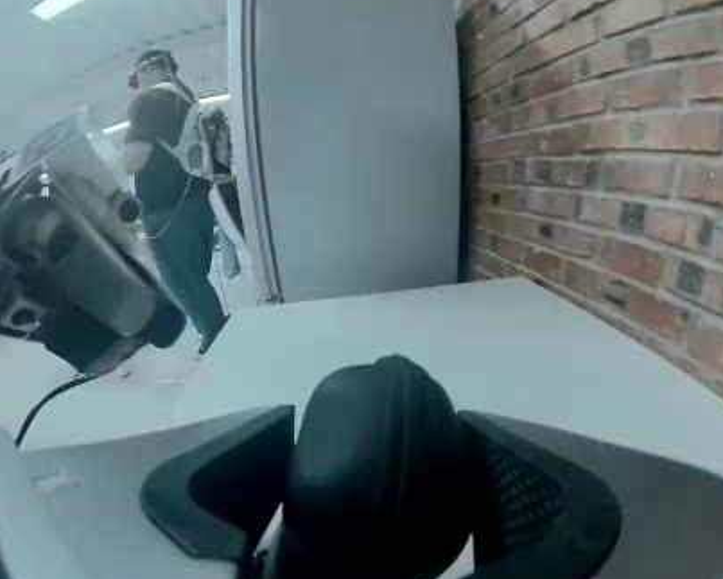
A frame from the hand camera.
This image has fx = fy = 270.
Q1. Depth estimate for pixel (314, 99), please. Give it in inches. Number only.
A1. 21.0

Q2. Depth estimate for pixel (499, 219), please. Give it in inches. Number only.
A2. 23.8

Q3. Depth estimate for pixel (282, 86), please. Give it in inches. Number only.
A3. 20.2

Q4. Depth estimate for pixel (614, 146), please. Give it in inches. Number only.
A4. 10.5

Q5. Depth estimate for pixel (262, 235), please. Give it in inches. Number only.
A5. 24.7

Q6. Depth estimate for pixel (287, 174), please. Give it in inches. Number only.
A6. 23.2

